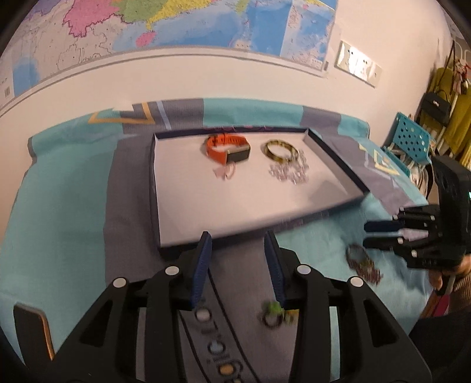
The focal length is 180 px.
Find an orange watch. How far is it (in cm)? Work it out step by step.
Position in the image: (236, 154)
Endpoints: (206, 149), (250, 149)
Span in pixels = 250 − 206 = 44 px
Physical span ≈ 6.3 cm
Distance = focal length × physical span / span in pixels = 180 × 6.3 / 44 = 25.8 cm
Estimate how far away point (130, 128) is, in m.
0.30
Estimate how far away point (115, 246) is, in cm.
14.7
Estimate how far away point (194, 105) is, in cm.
32.2
